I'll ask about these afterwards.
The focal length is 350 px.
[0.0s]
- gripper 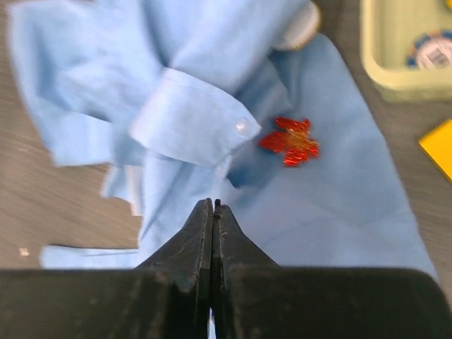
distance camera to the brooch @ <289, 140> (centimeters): 27
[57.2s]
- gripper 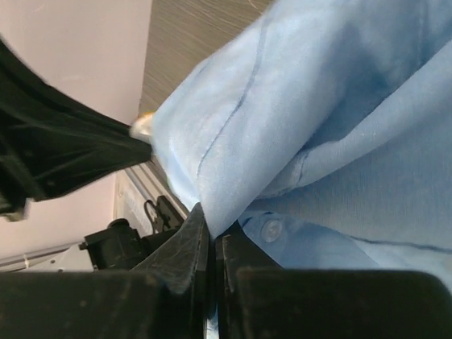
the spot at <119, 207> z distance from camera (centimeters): 79
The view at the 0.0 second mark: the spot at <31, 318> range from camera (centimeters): 3
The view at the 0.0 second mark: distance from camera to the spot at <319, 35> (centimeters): 28
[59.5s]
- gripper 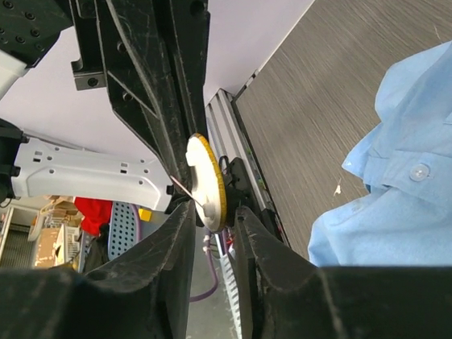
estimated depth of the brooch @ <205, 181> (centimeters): 14
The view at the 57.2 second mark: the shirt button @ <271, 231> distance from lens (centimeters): 17
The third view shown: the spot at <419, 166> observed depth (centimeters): 22
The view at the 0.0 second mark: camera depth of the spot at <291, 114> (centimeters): 28
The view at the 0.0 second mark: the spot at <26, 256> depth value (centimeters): 41
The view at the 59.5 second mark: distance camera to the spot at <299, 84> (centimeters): 56
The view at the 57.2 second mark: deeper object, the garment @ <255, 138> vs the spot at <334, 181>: spot at <334, 181>
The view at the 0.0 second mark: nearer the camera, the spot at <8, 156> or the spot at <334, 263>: spot at <334, 263>
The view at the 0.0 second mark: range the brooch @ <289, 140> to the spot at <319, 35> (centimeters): 9
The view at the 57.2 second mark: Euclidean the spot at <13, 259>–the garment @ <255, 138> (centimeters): 79
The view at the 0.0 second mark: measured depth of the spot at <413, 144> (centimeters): 25
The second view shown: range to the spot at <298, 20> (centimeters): 18
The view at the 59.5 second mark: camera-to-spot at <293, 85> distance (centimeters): 57
